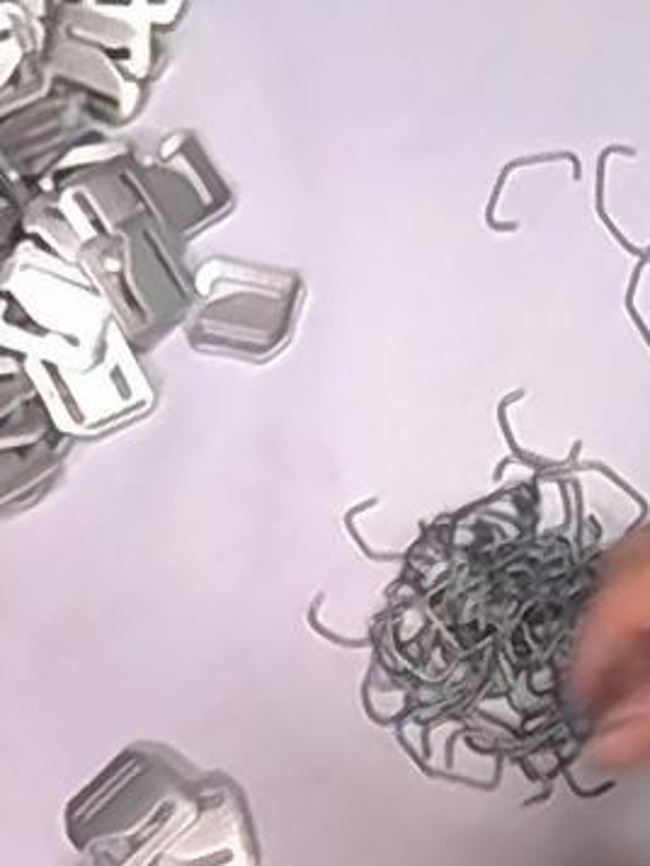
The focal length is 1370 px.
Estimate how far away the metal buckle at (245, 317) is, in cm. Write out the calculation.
Edge pixels: (194, 283), (304, 303)
Actual size ~ 4.0 cm
Size in the image = sqrt((304 - 194)**2 + (303 - 283)**2) = 112 px
Distance from the camera = focal length * actual size / size in the image = 1370 * 4.0 / 112 = 48.9 cm
